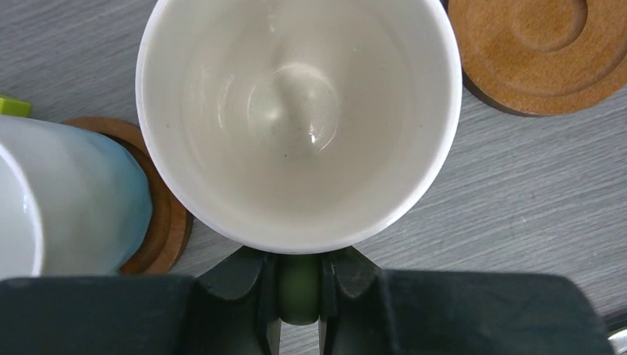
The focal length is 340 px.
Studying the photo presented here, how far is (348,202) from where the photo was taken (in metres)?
0.107

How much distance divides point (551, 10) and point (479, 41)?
0.041 m

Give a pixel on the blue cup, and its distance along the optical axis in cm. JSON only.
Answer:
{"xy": [48, 202], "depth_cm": 11.5}

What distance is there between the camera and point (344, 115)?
153 millimetres

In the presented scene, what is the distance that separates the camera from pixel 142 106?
0.088 metres

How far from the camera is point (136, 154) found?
7.70 inches

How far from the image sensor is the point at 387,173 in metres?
0.103

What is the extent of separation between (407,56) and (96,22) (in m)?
0.196

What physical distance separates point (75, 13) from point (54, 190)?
14.1 cm

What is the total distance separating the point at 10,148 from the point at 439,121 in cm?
13.5

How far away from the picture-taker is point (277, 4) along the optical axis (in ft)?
0.367

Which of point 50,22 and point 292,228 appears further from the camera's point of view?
point 50,22

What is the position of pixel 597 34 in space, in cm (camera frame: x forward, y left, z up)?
(18.4, -15.0, 7.5)

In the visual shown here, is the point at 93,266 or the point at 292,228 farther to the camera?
the point at 93,266

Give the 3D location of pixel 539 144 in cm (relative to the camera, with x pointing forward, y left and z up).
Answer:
(19.8, -12.9, 1.9)

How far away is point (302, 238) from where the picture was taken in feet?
0.309

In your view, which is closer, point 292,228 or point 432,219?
point 292,228

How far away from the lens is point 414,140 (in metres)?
0.098
